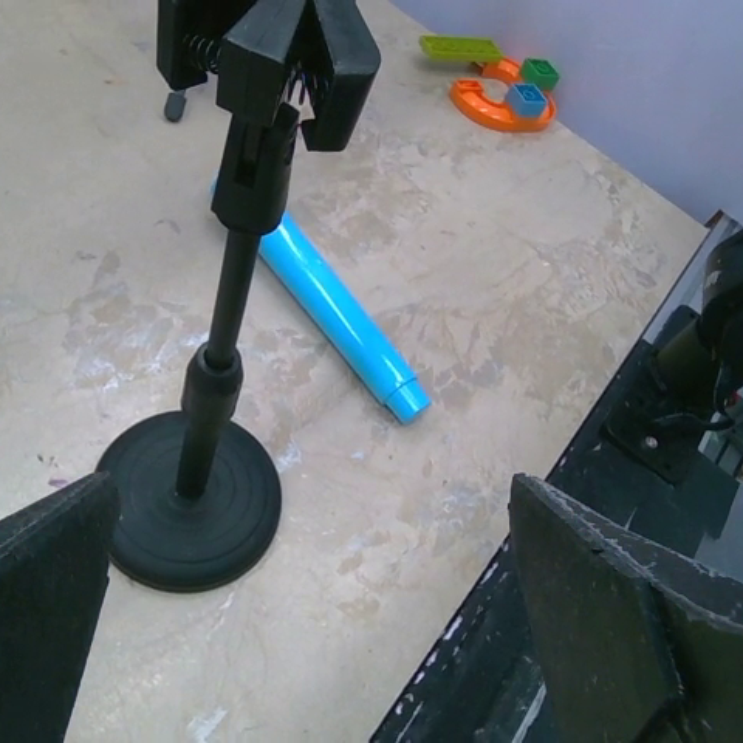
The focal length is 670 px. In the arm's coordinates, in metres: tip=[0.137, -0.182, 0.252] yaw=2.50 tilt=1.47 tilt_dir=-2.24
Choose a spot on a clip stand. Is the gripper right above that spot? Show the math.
Clip stand: at (191, 468)
Where the gripper would land: (204, 694)
Offset right in the picture: about -0.024 m
Offset up in the picture: about 0.096 m
Picture right, in the arm's axes = (cos(yaw), sin(yaw)) = (cos(2.50), sin(2.50)) = (-0.801, 0.598)
Picture up, in the arm's axes = (-sin(yaw), cos(yaw)) = (-0.598, -0.801)
Move = offset right * picture right + offset up * picture up = -0.024 * (-0.801, 0.598) + 0.096 * (-0.598, -0.801) = (-0.038, -0.091) m
Goal = tip + move = (0.137, -0.182) + (-0.038, -0.091) = (0.099, -0.273) m
Length of the move = sqrt((-0.038)^2 + (-0.091)^2) = 0.099 m
Lined up (within 0.02 m)? 0.099 >= 0.02, so no
